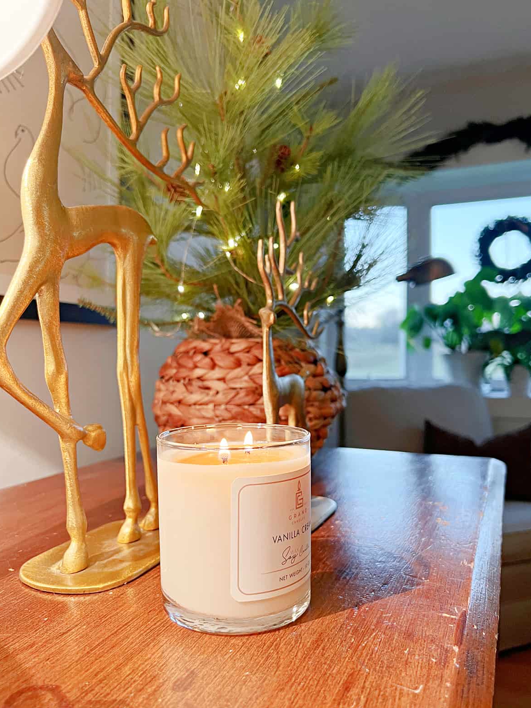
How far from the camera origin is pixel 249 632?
27 cm

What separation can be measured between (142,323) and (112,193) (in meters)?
0.19

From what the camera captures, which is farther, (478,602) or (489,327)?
(489,327)

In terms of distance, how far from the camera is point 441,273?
4.86ft

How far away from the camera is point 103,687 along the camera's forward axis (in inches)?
9.0

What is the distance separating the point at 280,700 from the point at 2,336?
8.8 inches

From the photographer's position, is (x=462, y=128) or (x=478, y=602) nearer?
(x=478, y=602)

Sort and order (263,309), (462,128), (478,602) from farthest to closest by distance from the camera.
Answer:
(462,128) → (263,309) → (478,602)

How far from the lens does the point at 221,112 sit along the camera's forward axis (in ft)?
1.71

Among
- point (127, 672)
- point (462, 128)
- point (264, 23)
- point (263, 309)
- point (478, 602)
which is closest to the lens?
point (127, 672)

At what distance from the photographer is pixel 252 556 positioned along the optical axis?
10.5 inches

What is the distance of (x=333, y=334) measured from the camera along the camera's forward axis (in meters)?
1.59

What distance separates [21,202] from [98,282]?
0.40m

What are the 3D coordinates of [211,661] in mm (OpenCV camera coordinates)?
(-25, 143, 248)

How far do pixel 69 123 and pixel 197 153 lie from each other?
10.3 inches

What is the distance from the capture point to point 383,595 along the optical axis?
1.04 ft

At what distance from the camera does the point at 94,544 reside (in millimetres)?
382

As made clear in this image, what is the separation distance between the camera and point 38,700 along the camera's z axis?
0.72 feet

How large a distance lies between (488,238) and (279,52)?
1.12 meters

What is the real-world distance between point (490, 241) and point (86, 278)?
114 centimetres

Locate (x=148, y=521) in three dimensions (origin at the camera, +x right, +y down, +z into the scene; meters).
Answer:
(-0.09, 0.13, 0.41)

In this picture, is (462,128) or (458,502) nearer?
(458,502)

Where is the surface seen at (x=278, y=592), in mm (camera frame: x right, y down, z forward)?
(6, 122, 273)
